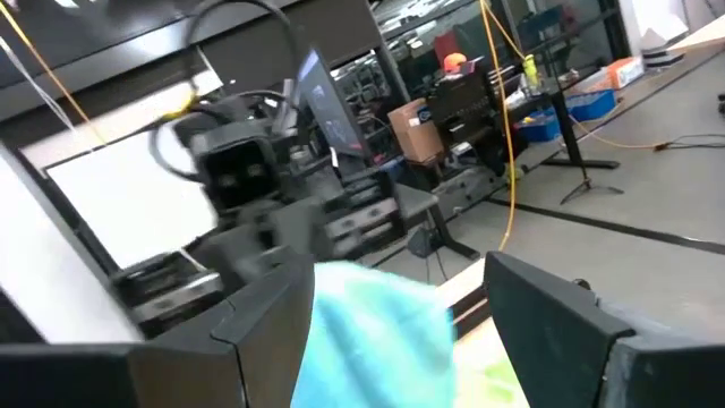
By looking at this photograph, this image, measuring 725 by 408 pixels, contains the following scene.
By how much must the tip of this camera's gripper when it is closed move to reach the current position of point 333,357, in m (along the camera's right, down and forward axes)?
(-0.023, 0.035, 0.021)

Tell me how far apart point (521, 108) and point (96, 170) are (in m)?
3.230

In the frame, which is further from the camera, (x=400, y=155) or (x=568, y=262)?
(x=400, y=155)

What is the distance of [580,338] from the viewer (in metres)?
0.065

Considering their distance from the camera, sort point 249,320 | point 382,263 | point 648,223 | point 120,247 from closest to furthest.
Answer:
1. point 249,320
2. point 648,223
3. point 120,247
4. point 382,263

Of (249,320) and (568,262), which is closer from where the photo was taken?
(249,320)

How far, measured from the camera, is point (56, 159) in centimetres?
264.1

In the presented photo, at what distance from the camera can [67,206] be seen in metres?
2.628

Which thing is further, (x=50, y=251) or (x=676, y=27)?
(x=676, y=27)

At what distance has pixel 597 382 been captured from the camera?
0.203 ft

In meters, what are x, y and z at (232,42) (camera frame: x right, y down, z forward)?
(-1.075, -1.290, 2.882)

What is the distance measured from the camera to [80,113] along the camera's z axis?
264.1 centimetres

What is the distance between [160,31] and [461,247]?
2820 millimetres

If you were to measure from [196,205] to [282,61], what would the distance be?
1.354 metres

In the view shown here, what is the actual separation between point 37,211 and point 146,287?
3.264 meters

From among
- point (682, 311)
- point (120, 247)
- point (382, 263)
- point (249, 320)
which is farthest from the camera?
point (382, 263)

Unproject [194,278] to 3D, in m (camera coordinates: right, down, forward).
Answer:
(-0.103, 0.043, 0.216)

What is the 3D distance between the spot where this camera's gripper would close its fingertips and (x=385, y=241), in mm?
148

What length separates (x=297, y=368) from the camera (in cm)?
8.9

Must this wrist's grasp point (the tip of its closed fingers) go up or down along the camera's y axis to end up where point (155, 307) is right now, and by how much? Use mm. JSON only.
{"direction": "down", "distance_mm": 39}

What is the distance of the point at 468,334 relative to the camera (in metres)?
0.704

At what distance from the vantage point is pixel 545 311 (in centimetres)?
7.6

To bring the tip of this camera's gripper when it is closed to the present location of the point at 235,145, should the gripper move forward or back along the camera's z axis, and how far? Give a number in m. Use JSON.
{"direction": "forward", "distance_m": 0.113}

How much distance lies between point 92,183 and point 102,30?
3.629 ft

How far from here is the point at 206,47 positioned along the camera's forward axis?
9.284ft

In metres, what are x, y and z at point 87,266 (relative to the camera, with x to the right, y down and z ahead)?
(-2.081, 0.450, 2.688)

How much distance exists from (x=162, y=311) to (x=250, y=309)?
173 millimetres
